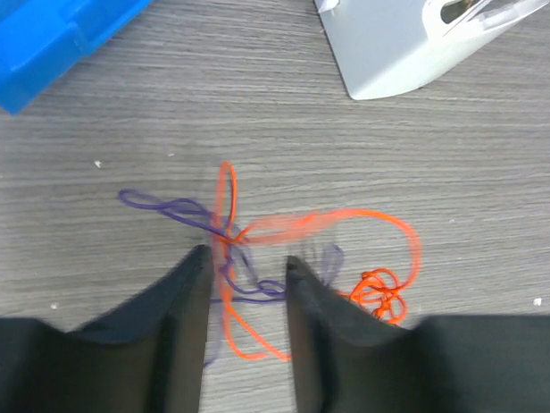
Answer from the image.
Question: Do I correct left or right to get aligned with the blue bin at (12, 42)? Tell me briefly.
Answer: Looks like left.

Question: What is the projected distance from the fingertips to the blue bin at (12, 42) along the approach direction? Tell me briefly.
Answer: About 2.0 inches along the axis.

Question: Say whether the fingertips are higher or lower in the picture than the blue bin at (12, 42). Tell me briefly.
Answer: The fingertips are lower in the picture.

